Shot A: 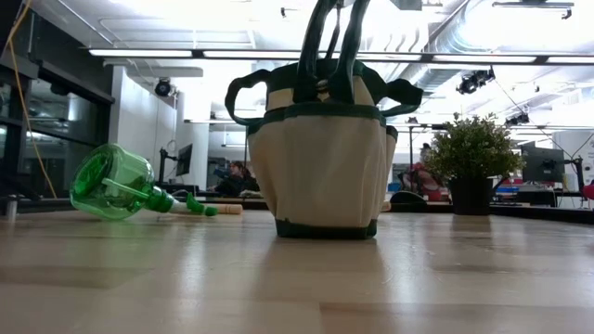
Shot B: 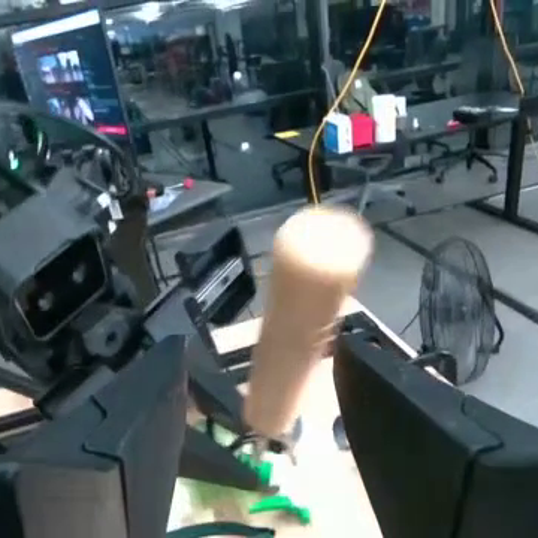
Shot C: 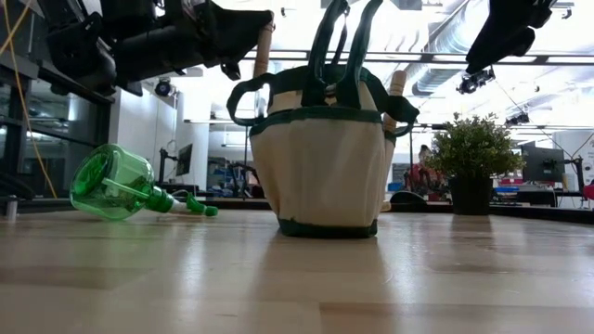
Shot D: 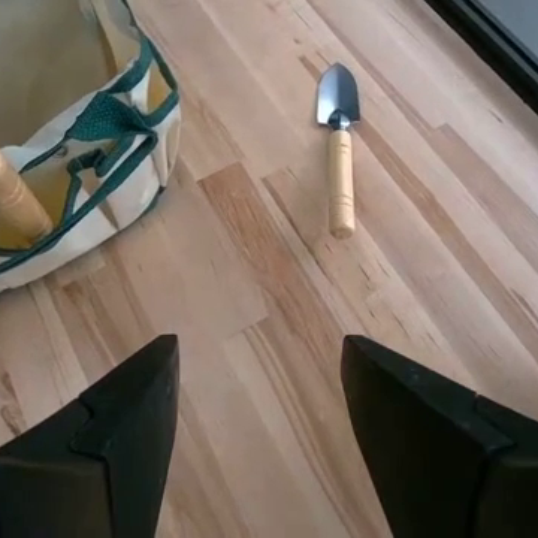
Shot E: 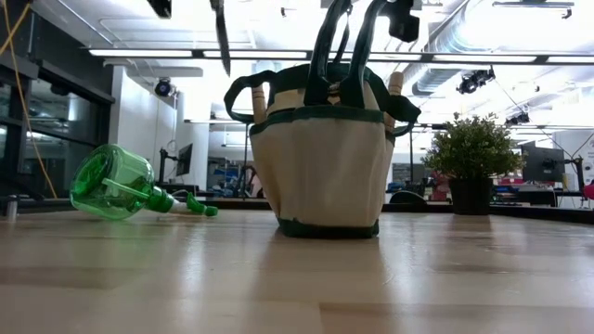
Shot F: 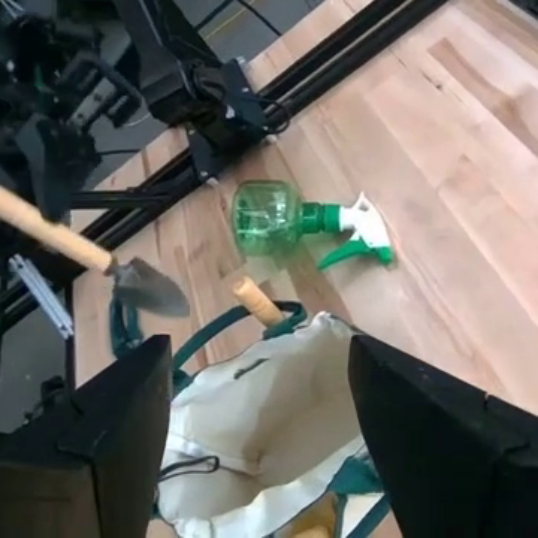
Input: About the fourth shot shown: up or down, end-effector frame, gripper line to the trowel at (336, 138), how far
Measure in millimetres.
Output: Estimate: 19 millimeters up.
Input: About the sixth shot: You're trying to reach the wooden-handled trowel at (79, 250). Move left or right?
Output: Left, no doubt.
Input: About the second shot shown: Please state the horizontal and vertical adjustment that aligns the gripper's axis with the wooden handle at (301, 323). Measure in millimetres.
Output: You'd go 6 millimeters to the right and 9 millimeters up.
